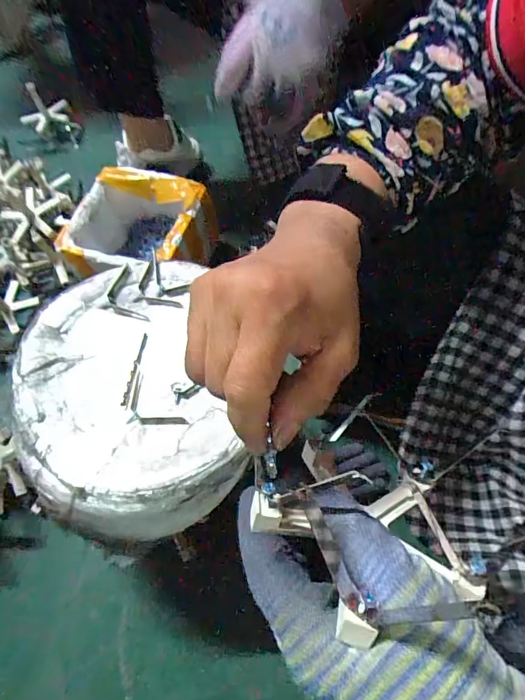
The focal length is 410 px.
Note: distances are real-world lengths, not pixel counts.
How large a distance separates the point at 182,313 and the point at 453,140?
29.5cm

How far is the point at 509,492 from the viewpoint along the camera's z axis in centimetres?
36.5

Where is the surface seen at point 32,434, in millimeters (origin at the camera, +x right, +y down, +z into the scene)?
(-214, 79, 382)

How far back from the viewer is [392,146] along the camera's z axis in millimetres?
231

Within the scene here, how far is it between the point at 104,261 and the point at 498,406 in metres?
0.56

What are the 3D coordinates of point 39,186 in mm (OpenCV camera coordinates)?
(-449, -330, 825)

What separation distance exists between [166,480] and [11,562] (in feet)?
1.31

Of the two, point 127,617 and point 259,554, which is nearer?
point 259,554

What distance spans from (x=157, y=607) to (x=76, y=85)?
1006 mm

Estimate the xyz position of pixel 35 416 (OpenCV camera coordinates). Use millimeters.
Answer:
(-215, 63, 389)

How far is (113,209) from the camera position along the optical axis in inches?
28.59

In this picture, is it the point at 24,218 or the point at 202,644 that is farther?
the point at 24,218

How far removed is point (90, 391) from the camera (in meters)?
0.41

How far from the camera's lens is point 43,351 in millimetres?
417

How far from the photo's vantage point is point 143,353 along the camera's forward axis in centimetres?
41.9

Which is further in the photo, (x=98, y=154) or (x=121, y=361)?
(x=98, y=154)

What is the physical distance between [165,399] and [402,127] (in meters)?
0.30

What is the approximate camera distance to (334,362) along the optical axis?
0.617ft

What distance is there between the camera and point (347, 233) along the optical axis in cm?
21.3

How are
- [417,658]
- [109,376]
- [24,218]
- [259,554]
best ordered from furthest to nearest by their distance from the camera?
[24,218] > [109,376] > [259,554] > [417,658]

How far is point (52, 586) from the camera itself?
1.857 ft

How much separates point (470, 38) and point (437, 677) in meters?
0.33

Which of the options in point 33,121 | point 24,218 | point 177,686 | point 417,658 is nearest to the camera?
point 417,658
